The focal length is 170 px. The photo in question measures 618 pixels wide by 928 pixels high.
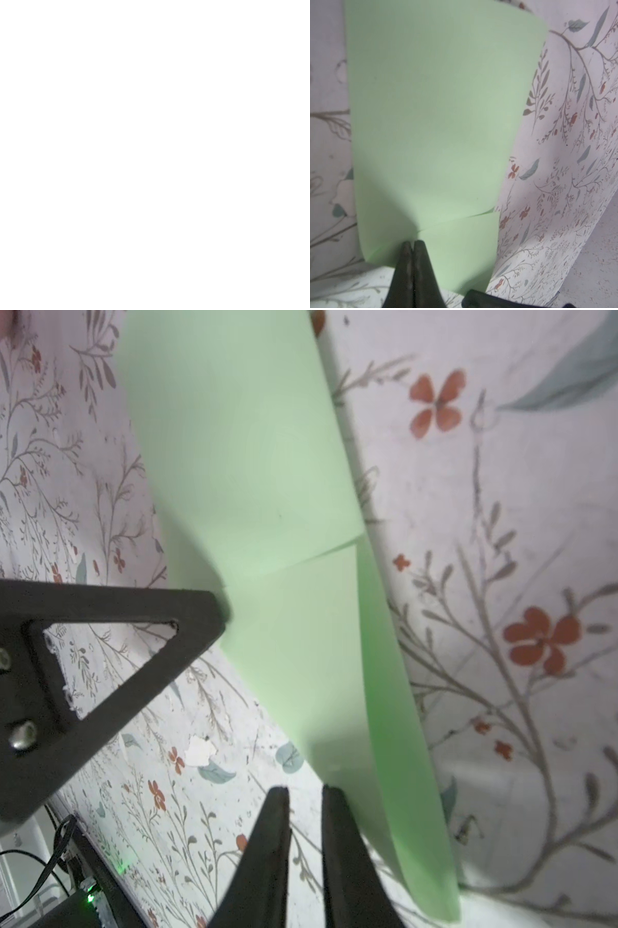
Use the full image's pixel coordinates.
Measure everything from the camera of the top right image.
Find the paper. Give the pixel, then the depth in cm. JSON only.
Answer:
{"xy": [430, 120], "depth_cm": 7.4}

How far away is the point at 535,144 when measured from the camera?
6.23 inches

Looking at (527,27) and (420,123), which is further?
(527,27)

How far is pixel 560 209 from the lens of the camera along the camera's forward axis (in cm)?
29.1

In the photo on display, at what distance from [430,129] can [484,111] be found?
0.034 meters

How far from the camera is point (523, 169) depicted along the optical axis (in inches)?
6.31

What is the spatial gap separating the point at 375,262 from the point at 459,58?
9.8 cm

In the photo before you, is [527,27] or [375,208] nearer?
[375,208]

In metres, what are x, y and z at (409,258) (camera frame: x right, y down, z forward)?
(-0.025, 0.044, 0.075)

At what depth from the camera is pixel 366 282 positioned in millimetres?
79

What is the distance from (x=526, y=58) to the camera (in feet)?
0.359

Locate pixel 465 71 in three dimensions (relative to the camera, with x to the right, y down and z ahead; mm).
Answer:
(0, -34, 80)

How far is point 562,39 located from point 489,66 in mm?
71

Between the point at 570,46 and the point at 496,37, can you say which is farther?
the point at 570,46

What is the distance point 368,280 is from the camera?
7.9 cm

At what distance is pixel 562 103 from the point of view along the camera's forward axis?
166mm

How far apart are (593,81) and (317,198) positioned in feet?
0.757

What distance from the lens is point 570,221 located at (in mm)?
368
